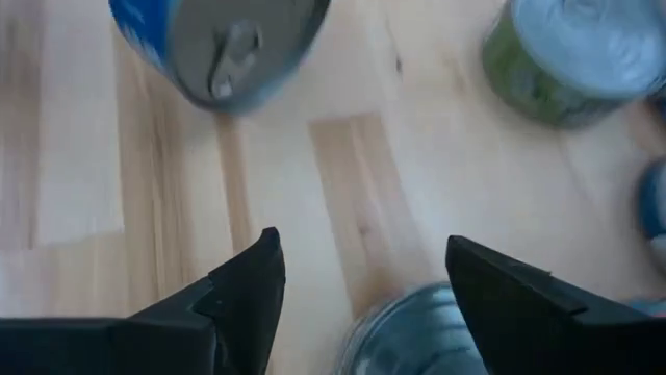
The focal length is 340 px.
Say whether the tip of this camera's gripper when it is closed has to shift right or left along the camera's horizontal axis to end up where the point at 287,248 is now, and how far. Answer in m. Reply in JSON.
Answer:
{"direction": "left", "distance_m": 0.032}

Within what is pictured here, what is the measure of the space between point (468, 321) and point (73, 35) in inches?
8.36

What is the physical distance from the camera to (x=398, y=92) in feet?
0.581

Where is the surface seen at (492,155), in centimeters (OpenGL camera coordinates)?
(7.9, 1.7, -17.3)

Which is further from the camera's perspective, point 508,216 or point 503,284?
point 508,216

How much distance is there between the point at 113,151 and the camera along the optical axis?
149 mm

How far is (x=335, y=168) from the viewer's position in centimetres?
16.0

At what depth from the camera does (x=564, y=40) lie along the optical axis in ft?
0.532

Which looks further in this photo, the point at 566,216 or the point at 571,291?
the point at 566,216

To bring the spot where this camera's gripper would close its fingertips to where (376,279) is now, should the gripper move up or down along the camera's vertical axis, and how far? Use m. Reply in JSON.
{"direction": "down", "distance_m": 0.021}

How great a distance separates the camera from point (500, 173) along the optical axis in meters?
0.170

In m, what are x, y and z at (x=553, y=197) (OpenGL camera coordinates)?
(0.109, -0.004, -0.170)

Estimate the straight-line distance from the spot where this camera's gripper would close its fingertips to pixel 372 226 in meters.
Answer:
0.045

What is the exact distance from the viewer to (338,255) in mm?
148

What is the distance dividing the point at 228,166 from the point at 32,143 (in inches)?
3.33

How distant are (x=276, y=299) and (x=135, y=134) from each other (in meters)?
0.110

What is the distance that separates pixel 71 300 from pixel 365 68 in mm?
168

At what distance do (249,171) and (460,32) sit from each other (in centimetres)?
14.5

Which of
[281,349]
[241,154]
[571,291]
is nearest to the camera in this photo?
[571,291]

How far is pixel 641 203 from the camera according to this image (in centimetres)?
16.7

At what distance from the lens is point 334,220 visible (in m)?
0.152

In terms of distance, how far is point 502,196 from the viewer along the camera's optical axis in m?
0.166

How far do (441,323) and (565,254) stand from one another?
0.088 m

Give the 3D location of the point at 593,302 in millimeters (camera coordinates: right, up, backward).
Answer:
(48, -21, -63)

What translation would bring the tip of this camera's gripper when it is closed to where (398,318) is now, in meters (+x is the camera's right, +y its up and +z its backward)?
(0.010, -0.025, -0.006)

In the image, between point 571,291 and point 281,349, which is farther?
point 281,349

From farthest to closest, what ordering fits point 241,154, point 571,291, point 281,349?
point 241,154, point 281,349, point 571,291
